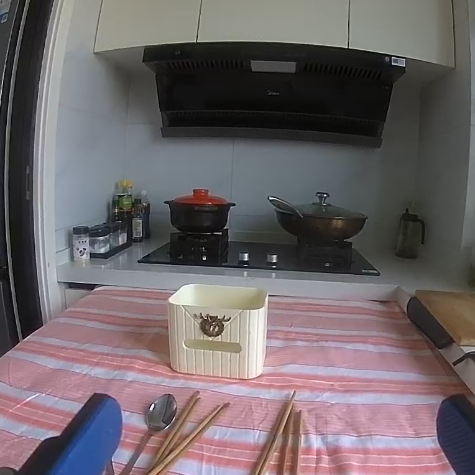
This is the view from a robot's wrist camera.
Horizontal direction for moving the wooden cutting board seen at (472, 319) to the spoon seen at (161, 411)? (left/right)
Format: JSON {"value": "left"}
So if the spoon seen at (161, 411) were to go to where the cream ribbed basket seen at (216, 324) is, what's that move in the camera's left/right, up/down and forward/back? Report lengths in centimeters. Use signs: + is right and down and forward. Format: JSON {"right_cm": 6.5, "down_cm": -11.3, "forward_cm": 11.0}
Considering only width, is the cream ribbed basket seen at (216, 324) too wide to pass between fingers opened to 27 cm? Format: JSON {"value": false}
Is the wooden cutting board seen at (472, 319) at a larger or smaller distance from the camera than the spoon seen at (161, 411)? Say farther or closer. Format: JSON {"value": "farther"}
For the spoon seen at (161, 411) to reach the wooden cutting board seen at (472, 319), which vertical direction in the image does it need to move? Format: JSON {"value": "up"}
